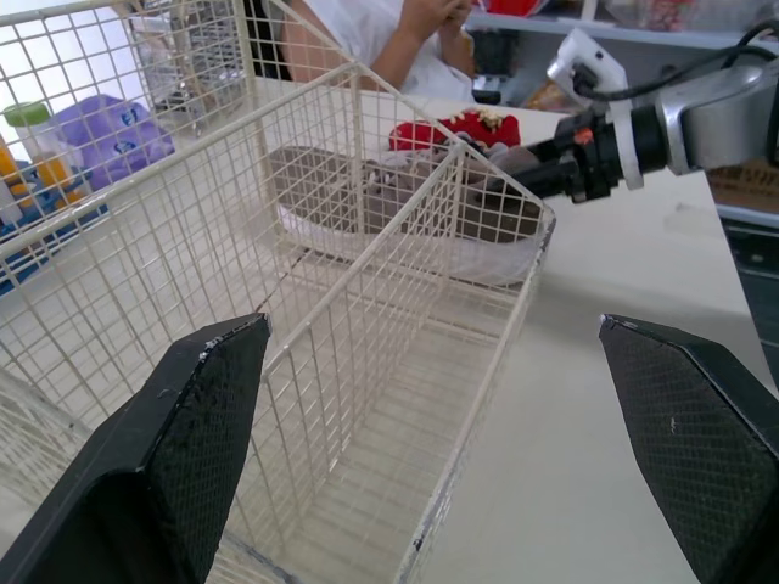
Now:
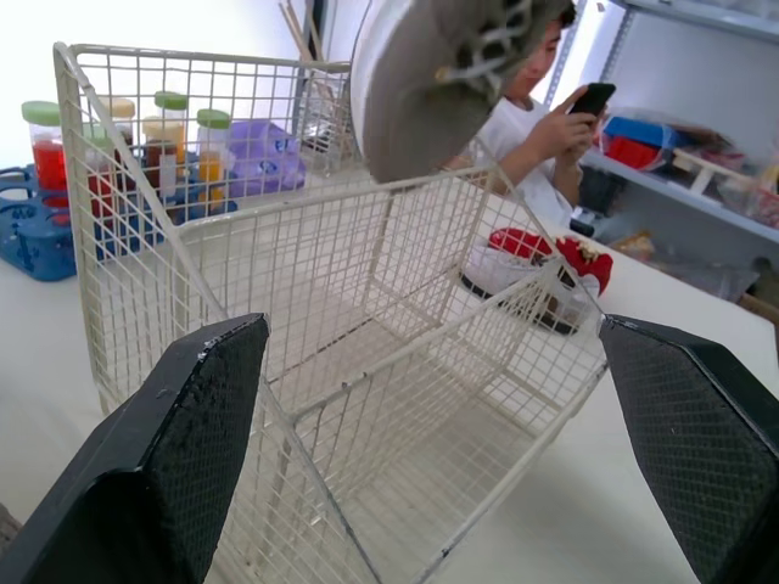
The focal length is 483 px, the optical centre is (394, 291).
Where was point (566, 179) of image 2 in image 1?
[455, 51]
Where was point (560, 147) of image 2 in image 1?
[436, 20]
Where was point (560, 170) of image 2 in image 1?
[447, 44]
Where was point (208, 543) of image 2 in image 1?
on the gripper
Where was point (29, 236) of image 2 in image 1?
out of view
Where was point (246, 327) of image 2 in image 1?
on the gripper
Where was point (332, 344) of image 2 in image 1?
hidden
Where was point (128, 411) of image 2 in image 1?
on the gripper
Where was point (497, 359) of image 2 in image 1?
[434, 272]
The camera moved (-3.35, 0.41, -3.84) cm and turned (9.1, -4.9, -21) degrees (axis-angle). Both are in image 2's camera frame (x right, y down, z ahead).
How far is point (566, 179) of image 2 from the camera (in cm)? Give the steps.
In image 1: (455, 51)
Lens distortion: small
Without the rotation = (455, 51) rotated by (-9.1, 4.9, 21) degrees = (558, 178)
Disparity in x = 558 - 566 = -8 px, too small to triangulate
Depth by eye ≈ 109.0 cm
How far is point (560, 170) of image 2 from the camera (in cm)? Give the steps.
In image 1: (447, 44)
Lens distortion: small
Without the rotation = (447, 44) rotated by (-9.1, 4.9, 21) degrees = (553, 169)
Disparity in x = 553 - 560 = -7 px, too small to triangulate
Depth by eye ≈ 106.2 cm
